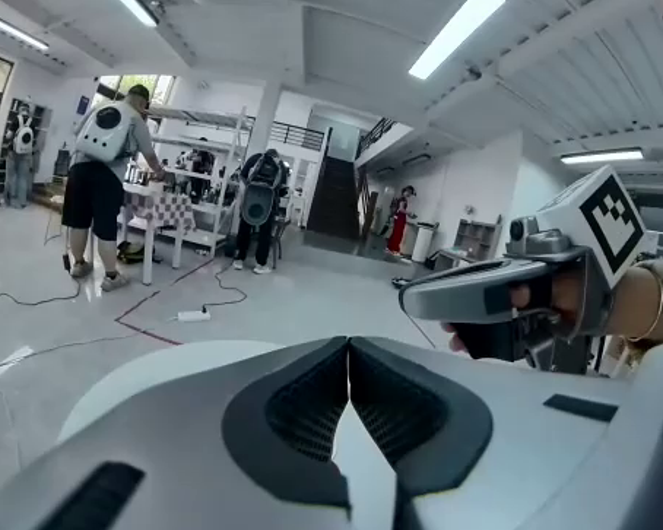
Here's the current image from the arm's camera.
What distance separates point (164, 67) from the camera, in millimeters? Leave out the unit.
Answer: 2275
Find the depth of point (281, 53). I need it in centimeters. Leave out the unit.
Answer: 208.1
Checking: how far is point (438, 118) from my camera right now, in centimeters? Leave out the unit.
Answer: 280.5
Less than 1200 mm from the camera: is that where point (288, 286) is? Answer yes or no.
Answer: no
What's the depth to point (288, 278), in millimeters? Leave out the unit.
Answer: 2711
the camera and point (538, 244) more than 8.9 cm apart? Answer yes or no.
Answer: yes
